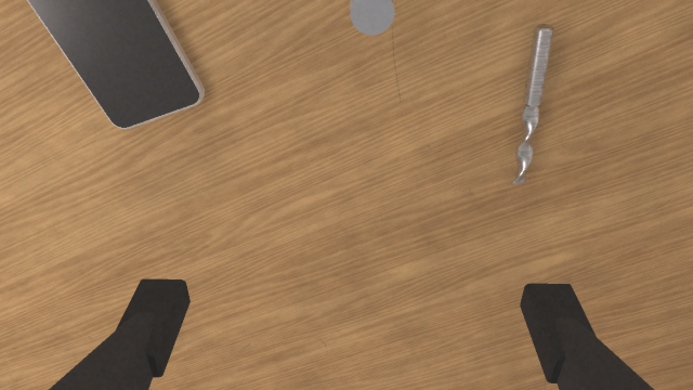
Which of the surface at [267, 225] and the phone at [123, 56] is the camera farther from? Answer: the surface at [267, 225]
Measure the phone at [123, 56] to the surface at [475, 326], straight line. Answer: 36.8 centimeters
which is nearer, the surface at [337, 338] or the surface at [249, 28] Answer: the surface at [249, 28]
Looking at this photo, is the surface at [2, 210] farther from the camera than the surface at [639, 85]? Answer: yes
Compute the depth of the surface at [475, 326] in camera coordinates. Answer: 48.7 centimeters
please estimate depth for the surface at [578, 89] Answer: 35.1 centimeters
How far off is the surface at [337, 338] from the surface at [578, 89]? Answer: 30.2 centimeters
